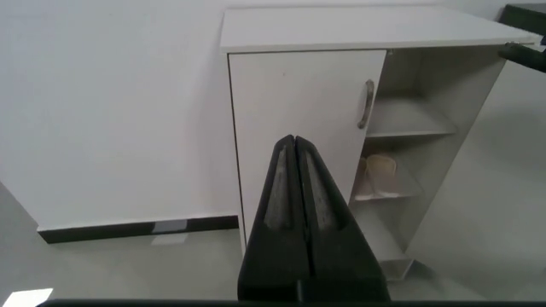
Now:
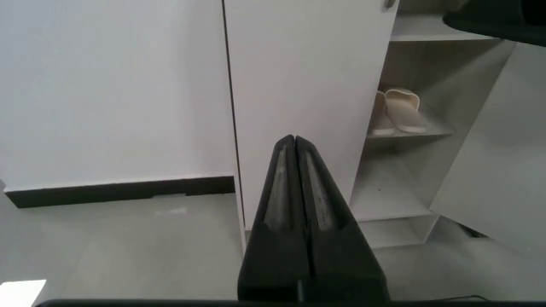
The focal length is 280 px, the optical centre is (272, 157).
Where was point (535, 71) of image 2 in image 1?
[481, 163]
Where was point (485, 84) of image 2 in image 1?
[446, 165]
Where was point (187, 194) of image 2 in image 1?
[195, 230]
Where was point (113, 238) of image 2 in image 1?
[133, 273]
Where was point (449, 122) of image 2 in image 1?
[420, 186]
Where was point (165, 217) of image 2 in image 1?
[177, 252]
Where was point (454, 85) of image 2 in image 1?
[424, 156]
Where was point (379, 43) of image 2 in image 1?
[355, 145]
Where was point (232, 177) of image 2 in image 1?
[236, 216]
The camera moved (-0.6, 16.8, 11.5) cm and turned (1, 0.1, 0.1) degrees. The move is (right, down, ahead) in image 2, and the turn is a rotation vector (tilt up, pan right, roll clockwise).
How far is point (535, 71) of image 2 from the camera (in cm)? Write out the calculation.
Match in image 1: (481, 163)
Lens distortion: small
Corrected for the turn = (481, 163) rotated by (-1, -0.1, -0.1) degrees = (480, 168)
Disparity in y = 168 - 71 = 97 px
Pixels from centre = 168 - 157 = 11 px
Depth = (focal length * move down - pixels from centre * move ahead) / disparity = (280 * 16.8 - 11 * 11.5) / 97 = (4704 - 126.5) / 97 = 4577.5 / 97 = 47.2 cm
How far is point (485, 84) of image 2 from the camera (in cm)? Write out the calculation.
Match in image 1: (446, 165)
Lens distortion: small
Corrected for the turn = (446, 165) rotated by (-1, -0.1, -0.1) degrees = (445, 170)
Disparity in y = 170 - 84 = 86 px
Pixels from centre = 170 - 157 = 13 px
Depth = (focal length * move down - pixels from centre * move ahead) / disparity = (280 * 16.8 - 13 * 11.5) / 86 = (4704 - 149.5) / 86 = 4554.5 / 86 = 53.0 cm
